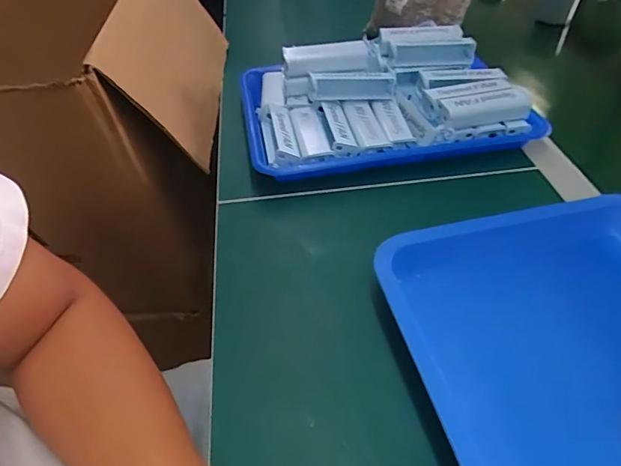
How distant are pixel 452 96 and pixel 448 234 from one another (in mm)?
208

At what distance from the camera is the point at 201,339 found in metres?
0.759

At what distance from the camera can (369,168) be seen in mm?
480

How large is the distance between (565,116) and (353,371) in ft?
3.147

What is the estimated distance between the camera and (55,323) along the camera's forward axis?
0.303m

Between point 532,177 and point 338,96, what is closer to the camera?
point 532,177

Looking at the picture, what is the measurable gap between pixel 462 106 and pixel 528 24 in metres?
0.508

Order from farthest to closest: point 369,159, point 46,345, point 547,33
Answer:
point 547,33 → point 369,159 → point 46,345

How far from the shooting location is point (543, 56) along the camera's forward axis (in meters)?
0.938

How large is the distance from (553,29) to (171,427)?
977 mm

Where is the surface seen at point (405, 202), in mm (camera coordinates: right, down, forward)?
(102, -33, 474)

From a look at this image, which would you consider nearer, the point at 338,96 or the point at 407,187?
the point at 407,187

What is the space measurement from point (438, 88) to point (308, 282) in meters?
0.292

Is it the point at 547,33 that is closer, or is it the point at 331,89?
the point at 331,89

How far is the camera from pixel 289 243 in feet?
1.377

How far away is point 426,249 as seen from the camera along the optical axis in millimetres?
375

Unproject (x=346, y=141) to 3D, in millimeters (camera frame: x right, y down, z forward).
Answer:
(39, -99, 483)

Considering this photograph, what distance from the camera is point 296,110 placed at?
0.540 meters

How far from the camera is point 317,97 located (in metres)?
0.530

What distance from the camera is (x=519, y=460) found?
0.352 metres

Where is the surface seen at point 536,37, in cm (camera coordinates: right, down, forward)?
(45.8, -39.5, 89.5)

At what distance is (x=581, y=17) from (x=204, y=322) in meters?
1.578

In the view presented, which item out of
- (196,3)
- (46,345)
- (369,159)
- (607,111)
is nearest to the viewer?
(46,345)
